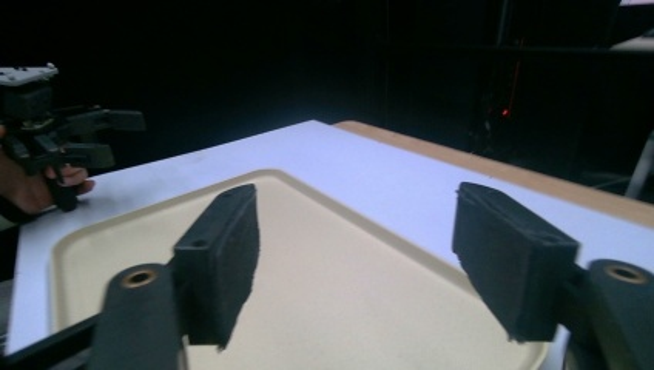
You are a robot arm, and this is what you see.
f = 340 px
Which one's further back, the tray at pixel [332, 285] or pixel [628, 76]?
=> The more distant is pixel [628, 76].
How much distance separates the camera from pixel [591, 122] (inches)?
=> Looks like 60.4 in.
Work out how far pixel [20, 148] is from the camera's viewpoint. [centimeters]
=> Looks like 33.3 cm.
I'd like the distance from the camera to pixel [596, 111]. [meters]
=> Depth: 1.511 m.
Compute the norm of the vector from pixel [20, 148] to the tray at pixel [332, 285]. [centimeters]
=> Best guess: 33.7 cm.
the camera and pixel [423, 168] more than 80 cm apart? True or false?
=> False
